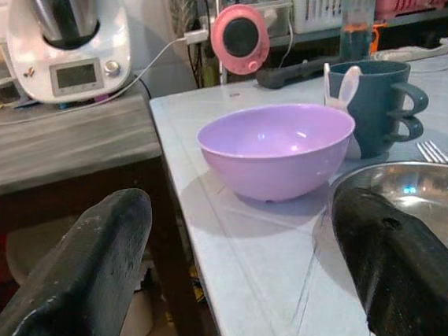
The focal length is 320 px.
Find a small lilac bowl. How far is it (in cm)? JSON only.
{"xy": [257, 157], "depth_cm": 24.0}
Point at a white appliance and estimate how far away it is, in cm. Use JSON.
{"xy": [70, 45], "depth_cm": 77.3}
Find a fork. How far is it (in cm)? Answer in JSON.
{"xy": [434, 155], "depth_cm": 33.0}
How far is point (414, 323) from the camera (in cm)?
6.4
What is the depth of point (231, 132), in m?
0.342
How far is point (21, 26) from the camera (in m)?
0.771
